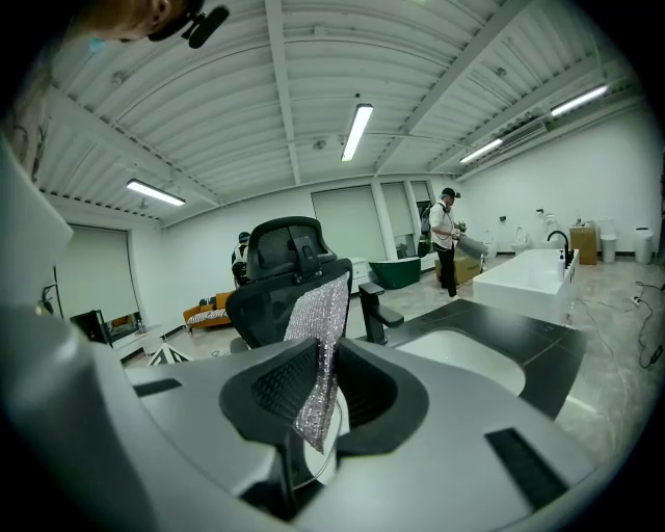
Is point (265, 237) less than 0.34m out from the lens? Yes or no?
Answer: No.
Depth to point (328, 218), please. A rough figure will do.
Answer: 3.7m.
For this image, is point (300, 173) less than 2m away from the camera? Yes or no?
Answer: No.
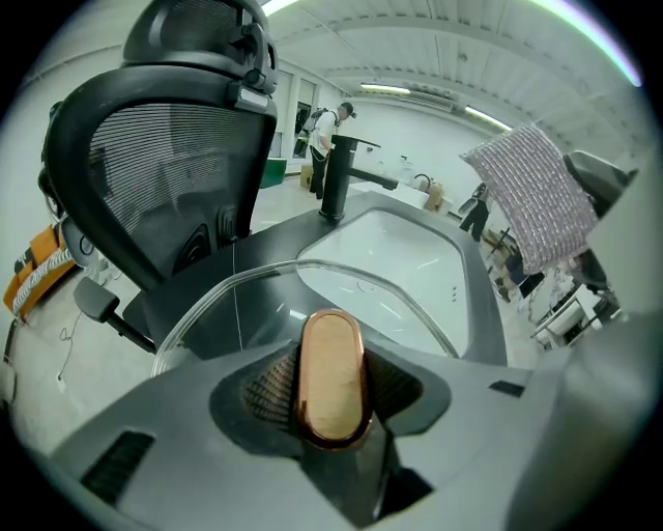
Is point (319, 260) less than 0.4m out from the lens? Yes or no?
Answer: Yes.
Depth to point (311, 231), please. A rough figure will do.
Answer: 0.3m.
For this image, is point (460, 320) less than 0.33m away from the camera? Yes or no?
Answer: Yes.
